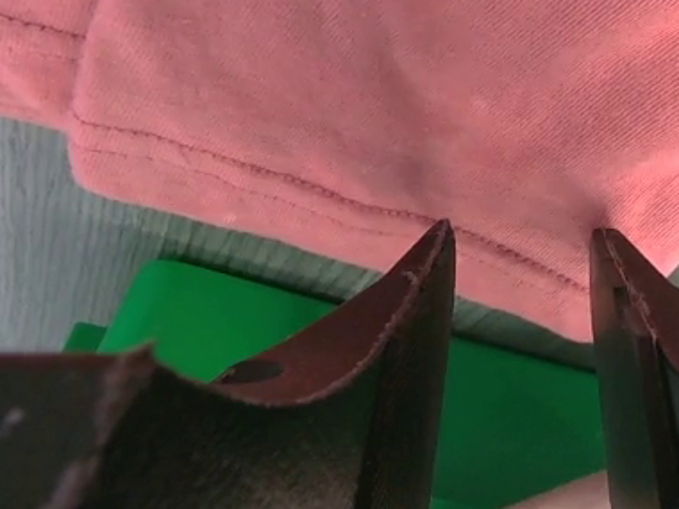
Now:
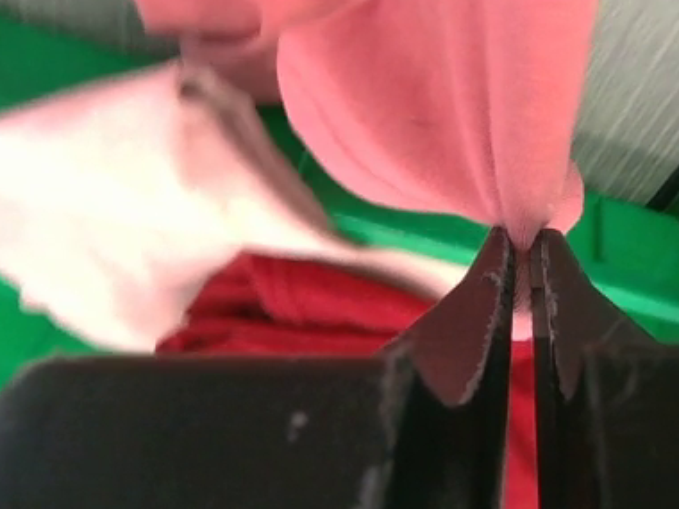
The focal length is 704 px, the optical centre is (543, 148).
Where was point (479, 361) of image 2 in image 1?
on the gripper
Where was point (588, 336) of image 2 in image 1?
on the gripper
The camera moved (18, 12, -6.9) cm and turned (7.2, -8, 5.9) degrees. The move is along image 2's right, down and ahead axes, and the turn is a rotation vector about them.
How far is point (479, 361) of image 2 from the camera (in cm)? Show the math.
In image 1: it moves with the camera, so can't triangulate
Estimated depth ≈ 7.7 cm
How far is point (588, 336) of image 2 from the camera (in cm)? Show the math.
In image 1: it moves with the camera, so can't triangulate
Estimated depth ≈ 8.6 cm
